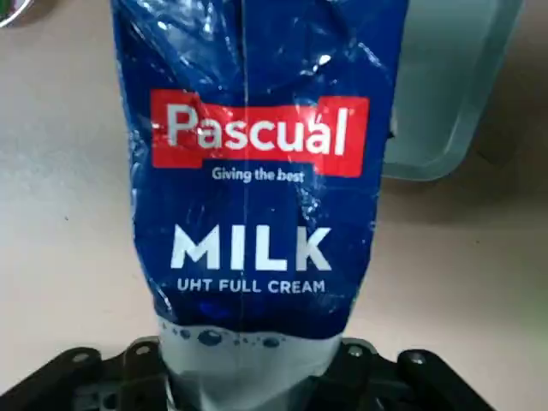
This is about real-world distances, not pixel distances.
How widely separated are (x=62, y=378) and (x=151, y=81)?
84 millimetres

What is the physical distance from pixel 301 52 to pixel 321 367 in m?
0.08

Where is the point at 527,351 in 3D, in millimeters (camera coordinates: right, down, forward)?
(288, 162, 378)

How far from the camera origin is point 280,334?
8.0 centimetres

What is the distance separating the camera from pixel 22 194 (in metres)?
0.32

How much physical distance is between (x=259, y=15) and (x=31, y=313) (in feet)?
1.47

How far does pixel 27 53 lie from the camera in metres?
0.27

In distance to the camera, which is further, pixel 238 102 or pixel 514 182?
pixel 514 182

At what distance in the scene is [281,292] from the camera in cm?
7.8

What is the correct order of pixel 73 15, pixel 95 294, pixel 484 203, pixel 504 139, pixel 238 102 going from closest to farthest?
pixel 238 102
pixel 73 15
pixel 504 139
pixel 484 203
pixel 95 294

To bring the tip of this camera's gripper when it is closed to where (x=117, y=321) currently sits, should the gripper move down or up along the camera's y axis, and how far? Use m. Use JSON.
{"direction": "down", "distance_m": 0.077}

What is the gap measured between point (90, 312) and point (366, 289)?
30.8 cm

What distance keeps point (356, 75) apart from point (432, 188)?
0.27 m

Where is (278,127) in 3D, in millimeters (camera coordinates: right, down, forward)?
(1, -18, 71)

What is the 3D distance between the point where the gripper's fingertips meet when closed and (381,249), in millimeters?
209

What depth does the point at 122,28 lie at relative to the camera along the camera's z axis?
0.07 m

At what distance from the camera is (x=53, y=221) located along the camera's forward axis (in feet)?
1.08

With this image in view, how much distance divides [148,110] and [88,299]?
36.8cm

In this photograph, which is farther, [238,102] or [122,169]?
[122,169]

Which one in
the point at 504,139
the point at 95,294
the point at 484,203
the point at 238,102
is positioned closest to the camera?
the point at 238,102

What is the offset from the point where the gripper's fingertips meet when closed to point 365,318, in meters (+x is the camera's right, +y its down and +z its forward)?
(0.107, 0.069, 0.210)

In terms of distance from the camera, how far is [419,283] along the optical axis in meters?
0.35

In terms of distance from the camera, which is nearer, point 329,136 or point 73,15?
point 329,136

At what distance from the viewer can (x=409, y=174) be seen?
29.3cm

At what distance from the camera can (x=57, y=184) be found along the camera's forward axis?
1.027ft

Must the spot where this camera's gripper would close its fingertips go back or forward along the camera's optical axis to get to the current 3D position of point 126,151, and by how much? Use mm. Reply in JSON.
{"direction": "forward", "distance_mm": 143}

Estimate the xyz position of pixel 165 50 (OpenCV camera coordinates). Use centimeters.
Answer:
(-2.2, -3.2, 6.6)
